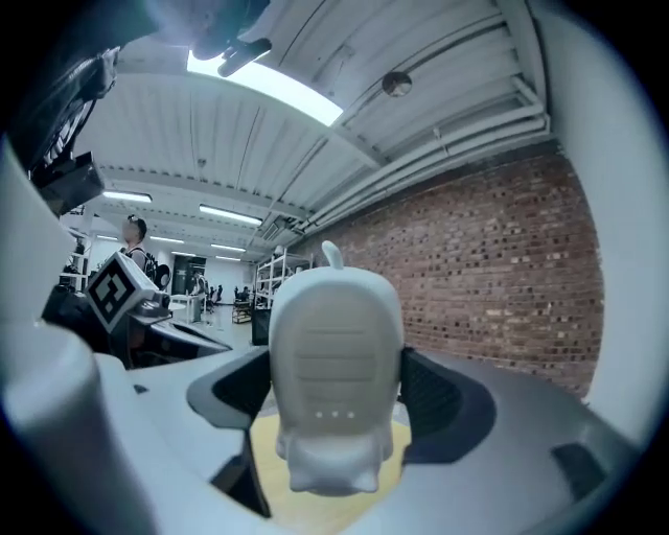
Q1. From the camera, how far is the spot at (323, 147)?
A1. The distance between the lens and the spot at (323, 147) is 1565 mm.

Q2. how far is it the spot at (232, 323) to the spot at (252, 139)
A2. distance from the spot at (232, 323) to the spot at (252, 139) is roughly 4500 mm

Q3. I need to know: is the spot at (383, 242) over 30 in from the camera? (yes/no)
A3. yes

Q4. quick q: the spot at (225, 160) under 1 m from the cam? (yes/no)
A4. no

